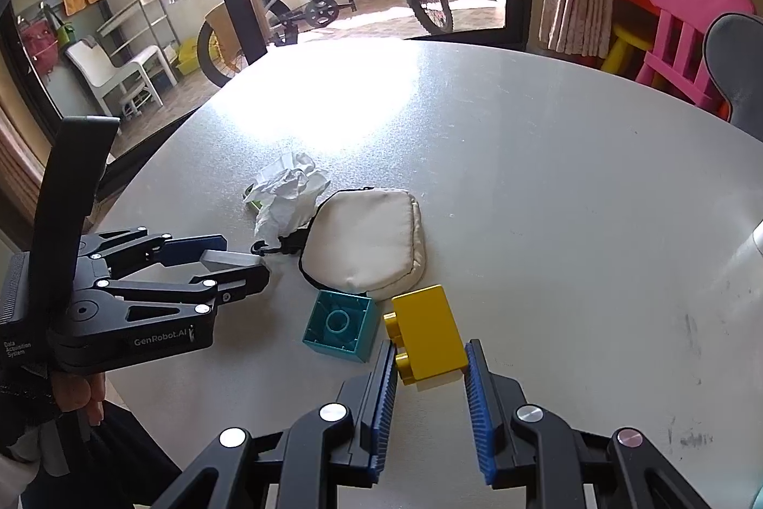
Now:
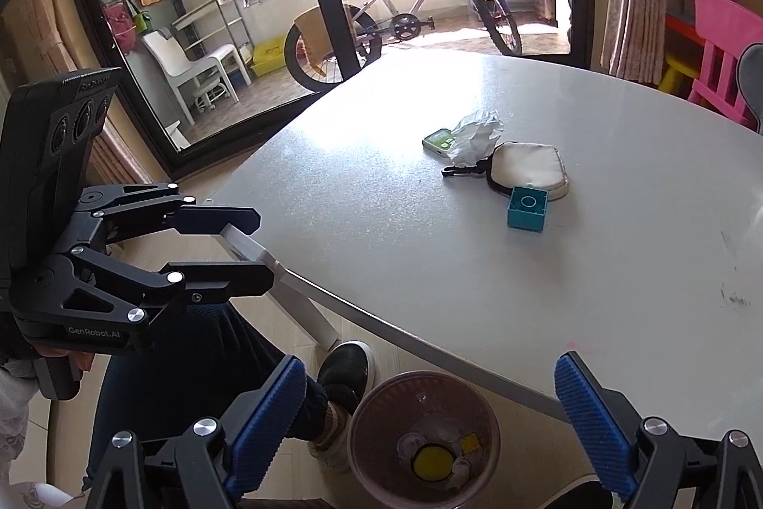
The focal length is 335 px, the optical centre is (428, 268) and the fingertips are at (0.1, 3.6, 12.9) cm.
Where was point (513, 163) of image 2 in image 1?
[338, 235]
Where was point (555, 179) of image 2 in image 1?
[395, 266]
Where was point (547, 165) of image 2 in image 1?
[388, 235]
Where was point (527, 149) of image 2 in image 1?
[366, 203]
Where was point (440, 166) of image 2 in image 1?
[254, 236]
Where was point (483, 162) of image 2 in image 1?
[296, 236]
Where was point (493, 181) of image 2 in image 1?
[303, 271]
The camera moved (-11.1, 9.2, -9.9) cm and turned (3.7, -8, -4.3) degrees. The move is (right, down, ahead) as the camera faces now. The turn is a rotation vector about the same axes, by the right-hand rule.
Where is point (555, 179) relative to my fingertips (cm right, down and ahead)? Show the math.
In image 1: (395, 266)
Lens distortion: too large to triangulate
Depth by eye ≈ 28.6 cm
Right of the camera ≈ 11.7 cm
Down from the camera ≈ -8.2 cm
Offset = (right, down, depth) - fingertips = (11.7, -8.2, 28.6) - (0.1, 3.6, 12.9) = (11.6, -11.8, 15.7) cm
Would closing now pinch that exact spot? no
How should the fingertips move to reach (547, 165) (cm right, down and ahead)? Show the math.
In image 1: (388, 235)
Lens distortion: too large to triangulate
Depth by eye ≈ 30.0 cm
Right of the camera ≈ 11.6 cm
Down from the camera ≈ -10.0 cm
Offset = (right, down, depth) - fingertips = (11.6, -10.0, 30.0) - (0.1, 3.6, 12.9) = (11.5, -13.6, 17.1) cm
Would closing now pinch that exact spot? no
